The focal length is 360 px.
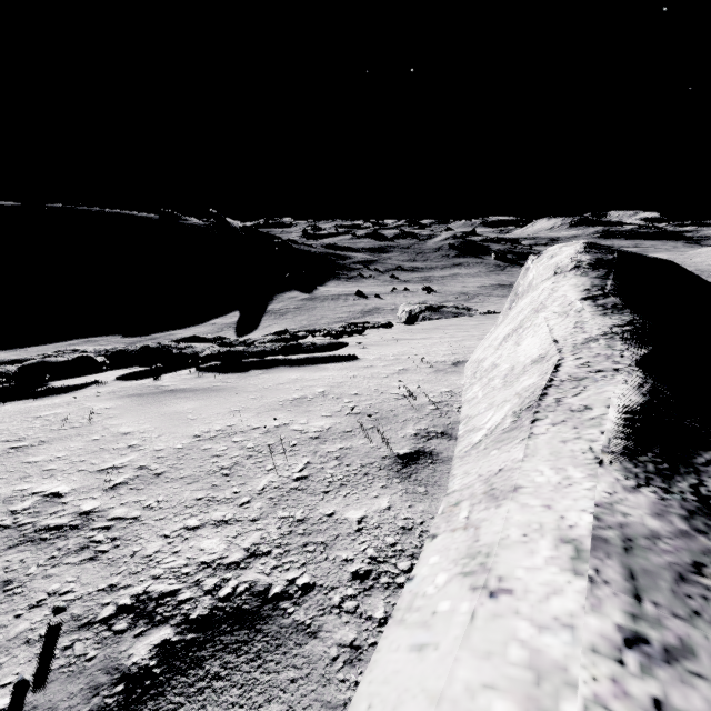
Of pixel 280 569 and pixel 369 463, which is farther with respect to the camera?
pixel 369 463

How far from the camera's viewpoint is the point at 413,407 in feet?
9.92

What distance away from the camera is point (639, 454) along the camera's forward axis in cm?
154

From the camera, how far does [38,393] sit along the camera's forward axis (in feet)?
14.5

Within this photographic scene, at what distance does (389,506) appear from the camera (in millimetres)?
1688

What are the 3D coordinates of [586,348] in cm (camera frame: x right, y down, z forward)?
(163, -5, 252)

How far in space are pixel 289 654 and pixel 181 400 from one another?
111 inches

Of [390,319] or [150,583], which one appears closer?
[150,583]

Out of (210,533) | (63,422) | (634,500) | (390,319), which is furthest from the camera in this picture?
(390,319)

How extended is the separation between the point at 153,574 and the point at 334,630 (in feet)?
2.32

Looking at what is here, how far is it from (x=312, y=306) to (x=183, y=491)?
196ft

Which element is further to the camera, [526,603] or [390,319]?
[390,319]

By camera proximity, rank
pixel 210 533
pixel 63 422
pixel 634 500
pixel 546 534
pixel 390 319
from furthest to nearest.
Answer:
1. pixel 390 319
2. pixel 63 422
3. pixel 210 533
4. pixel 634 500
5. pixel 546 534

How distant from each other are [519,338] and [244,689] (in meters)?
3.26

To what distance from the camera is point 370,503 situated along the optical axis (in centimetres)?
171

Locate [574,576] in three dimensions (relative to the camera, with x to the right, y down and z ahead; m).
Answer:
(0.63, 0.64, 1.03)

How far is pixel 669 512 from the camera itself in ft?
4.09

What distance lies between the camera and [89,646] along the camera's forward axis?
105 centimetres

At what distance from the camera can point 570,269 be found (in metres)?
4.09

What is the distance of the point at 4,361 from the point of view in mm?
5293

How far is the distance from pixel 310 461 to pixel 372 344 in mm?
5417

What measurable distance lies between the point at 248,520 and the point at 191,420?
1441 mm

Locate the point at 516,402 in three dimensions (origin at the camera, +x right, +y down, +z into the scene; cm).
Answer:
(104, 30, 229)
